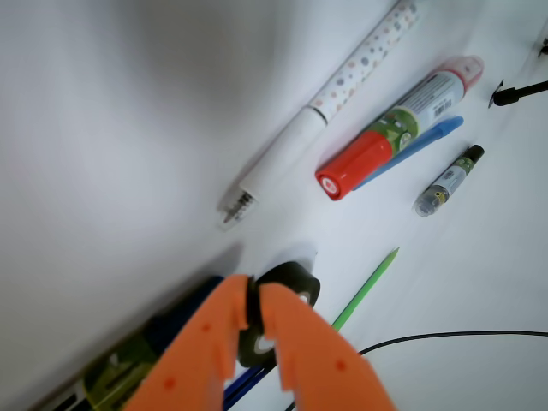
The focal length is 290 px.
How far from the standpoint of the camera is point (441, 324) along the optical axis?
2.152 feet

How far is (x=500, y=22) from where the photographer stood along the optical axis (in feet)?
0.70

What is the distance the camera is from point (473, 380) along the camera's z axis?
65.6 centimetres

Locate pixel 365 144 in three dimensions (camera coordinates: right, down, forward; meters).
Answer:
(0.038, -0.031, 0.137)

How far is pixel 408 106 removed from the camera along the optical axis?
0.15m

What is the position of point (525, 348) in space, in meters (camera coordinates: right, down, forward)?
(0.482, 0.276, 0.576)

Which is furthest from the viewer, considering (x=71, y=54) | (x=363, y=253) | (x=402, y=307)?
(x=402, y=307)

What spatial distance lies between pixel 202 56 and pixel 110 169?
3.6cm

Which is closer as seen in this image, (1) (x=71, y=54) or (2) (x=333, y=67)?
(1) (x=71, y=54)

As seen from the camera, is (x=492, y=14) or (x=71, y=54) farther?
(x=492, y=14)

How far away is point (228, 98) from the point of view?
3.28 inches

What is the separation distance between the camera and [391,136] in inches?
5.49

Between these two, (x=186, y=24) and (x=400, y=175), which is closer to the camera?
(x=186, y=24)

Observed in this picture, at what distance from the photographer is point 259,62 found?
84mm

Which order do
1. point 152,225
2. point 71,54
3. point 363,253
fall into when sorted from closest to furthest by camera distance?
point 71,54 < point 152,225 < point 363,253

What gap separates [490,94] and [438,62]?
0.579 feet

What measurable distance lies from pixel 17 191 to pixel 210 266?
2.70 inches

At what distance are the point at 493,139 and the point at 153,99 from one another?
20.12 inches

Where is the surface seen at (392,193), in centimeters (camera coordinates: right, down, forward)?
(8.8, -1.4, 23.6)

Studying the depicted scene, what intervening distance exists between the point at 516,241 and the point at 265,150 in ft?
1.96

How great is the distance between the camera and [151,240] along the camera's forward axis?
0.09 metres

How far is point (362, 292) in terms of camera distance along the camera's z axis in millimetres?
336

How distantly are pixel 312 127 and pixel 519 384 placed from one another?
81.0 cm
